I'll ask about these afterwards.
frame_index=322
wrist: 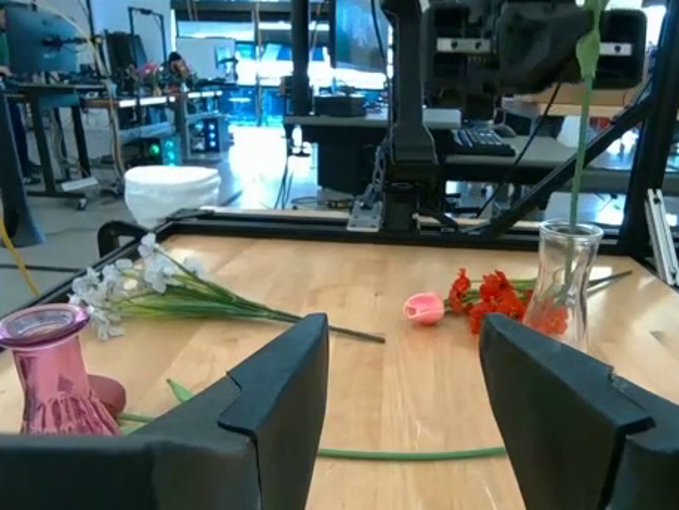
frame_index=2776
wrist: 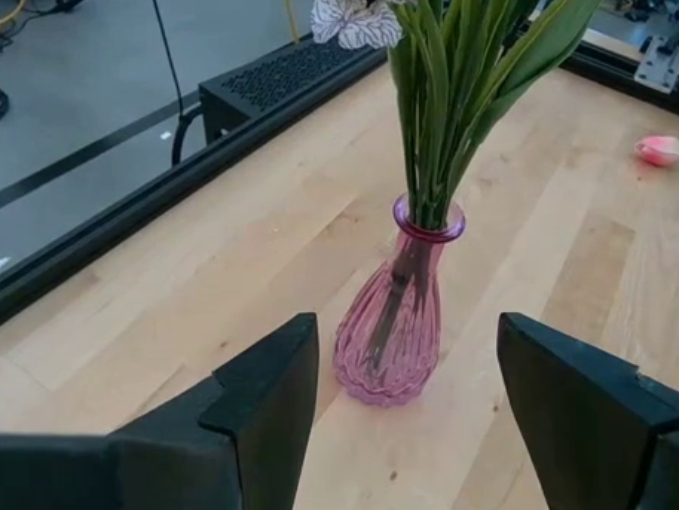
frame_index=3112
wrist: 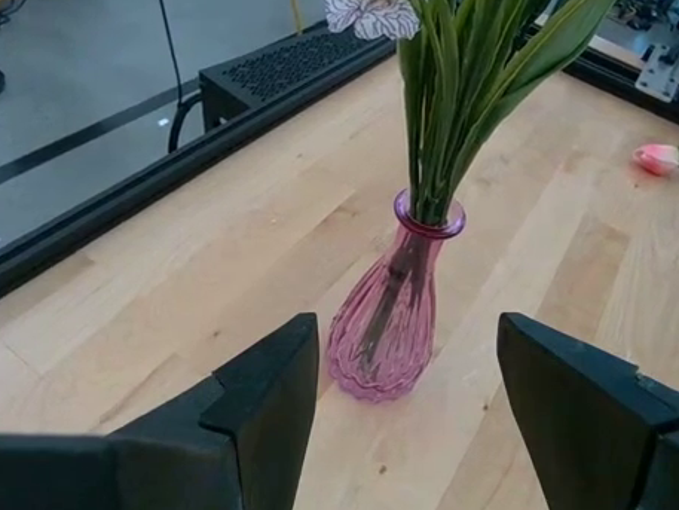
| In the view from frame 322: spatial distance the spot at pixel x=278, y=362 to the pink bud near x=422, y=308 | 435 mm. |
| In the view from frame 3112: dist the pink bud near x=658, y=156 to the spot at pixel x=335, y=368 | 480 mm. |
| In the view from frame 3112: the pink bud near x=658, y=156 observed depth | 546 mm. |
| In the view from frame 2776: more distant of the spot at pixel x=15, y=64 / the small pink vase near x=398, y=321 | The spot at pixel x=15, y=64. |
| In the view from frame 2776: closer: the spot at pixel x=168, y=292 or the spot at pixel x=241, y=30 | The spot at pixel x=168, y=292. |
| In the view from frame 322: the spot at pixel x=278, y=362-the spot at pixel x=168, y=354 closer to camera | The spot at pixel x=278, y=362. |
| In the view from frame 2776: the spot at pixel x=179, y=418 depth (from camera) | 63 mm. |
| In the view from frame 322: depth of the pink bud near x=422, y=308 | 502 mm. |
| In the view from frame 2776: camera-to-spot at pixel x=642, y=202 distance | 494 mm. |
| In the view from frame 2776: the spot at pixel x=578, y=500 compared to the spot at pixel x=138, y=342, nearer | The spot at pixel x=578, y=500. |
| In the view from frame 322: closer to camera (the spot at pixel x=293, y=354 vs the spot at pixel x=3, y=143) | The spot at pixel x=293, y=354. |
